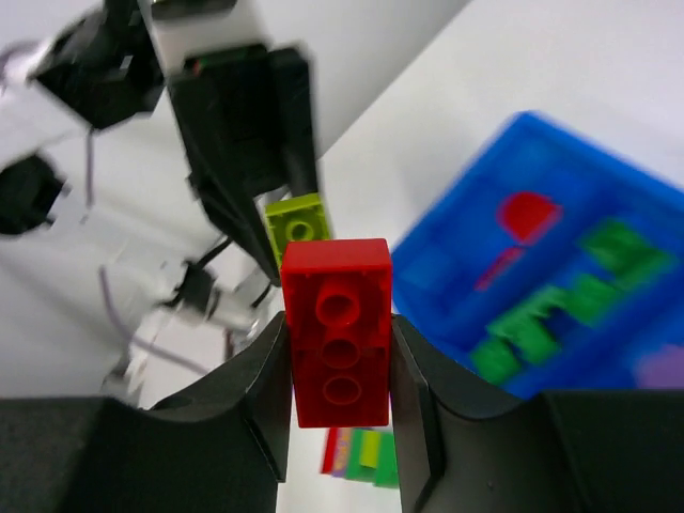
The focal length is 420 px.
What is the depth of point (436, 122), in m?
0.576
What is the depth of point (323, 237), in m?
0.231
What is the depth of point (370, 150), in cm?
67.5
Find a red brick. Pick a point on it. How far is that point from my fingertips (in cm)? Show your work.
Where the fingertips would meet: pixel (341, 323), depth ≈ 14.9 cm
Red brick: pixel (340, 332), depth ≈ 12.6 cm
Ahead = object depth − fingertip depth = 12.6 − 14.9 = -2.3 cm
Right of the fingertips ≈ 0.0 cm
Down from the fingertips ≈ 0.0 cm
Total distance = √(ahead² + right² + down²) = √((-2.3)² + 0.0² + 0.0²) = 2.3 cm
